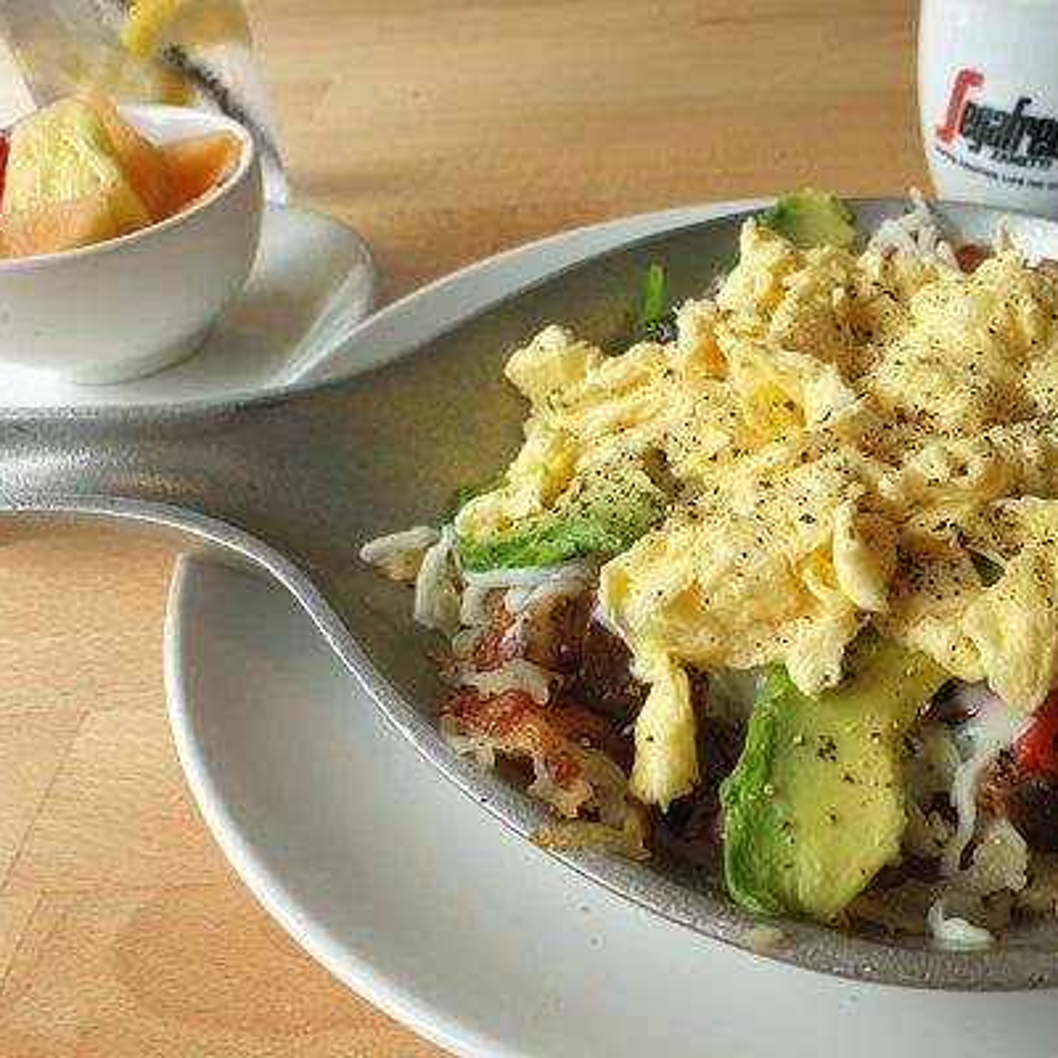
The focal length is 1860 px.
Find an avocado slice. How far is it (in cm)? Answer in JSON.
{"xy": [823, 784], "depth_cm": 31.4}
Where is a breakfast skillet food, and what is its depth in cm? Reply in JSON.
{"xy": [911, 583], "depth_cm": 33.6}
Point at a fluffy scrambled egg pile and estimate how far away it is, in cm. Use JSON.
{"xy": [845, 477], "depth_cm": 34.6}
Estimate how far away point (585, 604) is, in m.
0.356
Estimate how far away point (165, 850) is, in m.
0.354
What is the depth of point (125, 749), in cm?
37.6
